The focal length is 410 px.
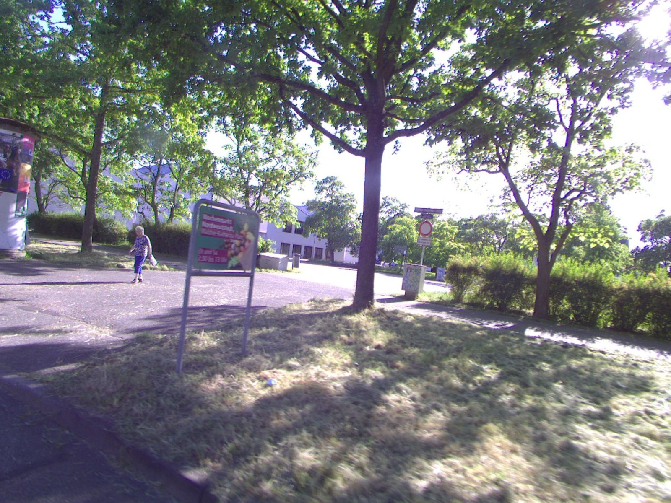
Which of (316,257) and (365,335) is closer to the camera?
(365,335)

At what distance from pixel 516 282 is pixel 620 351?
5890mm

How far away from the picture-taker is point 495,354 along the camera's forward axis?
676 centimetres

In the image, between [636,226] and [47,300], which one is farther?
[636,226]

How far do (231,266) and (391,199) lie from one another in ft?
230

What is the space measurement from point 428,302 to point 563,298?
177 inches

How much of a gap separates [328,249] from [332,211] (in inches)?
211

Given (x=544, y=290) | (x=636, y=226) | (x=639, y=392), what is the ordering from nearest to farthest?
(x=639, y=392) → (x=544, y=290) → (x=636, y=226)

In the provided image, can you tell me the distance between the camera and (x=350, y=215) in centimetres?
5966

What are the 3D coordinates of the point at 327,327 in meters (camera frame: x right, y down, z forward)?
(-0.14, 1.30, 7.36)

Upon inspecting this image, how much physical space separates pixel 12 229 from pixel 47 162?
55.4 ft

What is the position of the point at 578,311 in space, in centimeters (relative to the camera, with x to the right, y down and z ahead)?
(804, 191, 1366)

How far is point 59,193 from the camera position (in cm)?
3545

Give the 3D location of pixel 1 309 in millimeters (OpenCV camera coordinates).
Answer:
(-5478, 921, 6749)

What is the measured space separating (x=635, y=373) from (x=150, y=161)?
2406cm

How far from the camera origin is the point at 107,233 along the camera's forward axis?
96.9 feet

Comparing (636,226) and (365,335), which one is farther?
(636,226)

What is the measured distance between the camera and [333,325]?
7368 mm

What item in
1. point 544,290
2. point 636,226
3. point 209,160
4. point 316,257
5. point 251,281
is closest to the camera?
point 251,281

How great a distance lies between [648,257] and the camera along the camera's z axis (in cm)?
4067

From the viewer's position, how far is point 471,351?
6701 millimetres

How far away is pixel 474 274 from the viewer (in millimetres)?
15762

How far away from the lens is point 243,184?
1963cm
